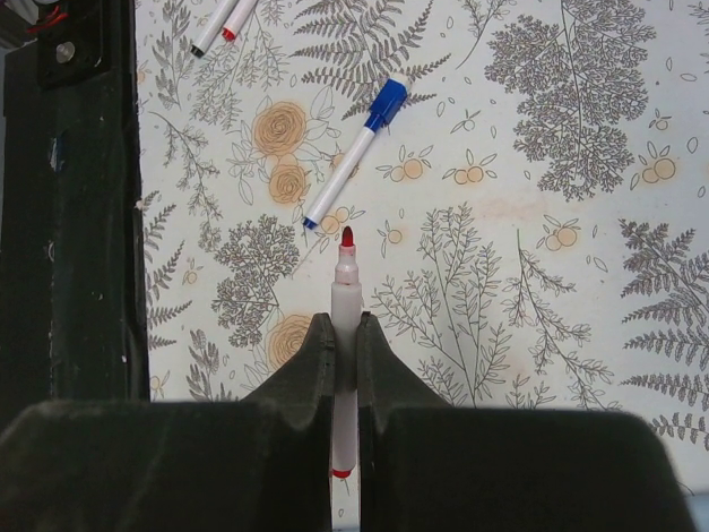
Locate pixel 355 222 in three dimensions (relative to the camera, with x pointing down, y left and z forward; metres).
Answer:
(-0.027, -0.001, 0.272)

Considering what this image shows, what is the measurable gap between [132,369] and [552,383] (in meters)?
0.263

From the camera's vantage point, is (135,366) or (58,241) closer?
(135,366)

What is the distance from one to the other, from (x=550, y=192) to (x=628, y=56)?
3.51 inches

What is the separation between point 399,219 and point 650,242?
0.431ft

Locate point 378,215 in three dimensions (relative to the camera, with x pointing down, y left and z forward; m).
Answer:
(-0.030, -0.014, 0.269)

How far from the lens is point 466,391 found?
9.28 inches

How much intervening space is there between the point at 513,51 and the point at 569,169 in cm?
8.2

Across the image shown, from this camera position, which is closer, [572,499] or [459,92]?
[572,499]

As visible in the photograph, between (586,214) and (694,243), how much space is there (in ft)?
0.169

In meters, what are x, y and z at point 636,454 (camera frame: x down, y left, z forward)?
(0.014, -0.020, 0.032)

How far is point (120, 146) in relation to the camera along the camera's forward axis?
0.342 m

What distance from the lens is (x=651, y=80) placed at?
24.0 centimetres

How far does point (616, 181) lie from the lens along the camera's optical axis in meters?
0.235

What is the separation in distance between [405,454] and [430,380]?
21.6cm

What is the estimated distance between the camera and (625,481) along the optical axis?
31mm

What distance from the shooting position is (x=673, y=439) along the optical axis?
206mm

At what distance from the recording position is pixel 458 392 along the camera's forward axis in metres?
0.237

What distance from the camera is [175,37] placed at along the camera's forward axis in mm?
345

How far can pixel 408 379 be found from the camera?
0.298ft

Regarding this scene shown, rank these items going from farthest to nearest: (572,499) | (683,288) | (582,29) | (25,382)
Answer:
(25,382) > (582,29) > (683,288) > (572,499)

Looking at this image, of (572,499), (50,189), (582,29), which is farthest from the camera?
(50,189)
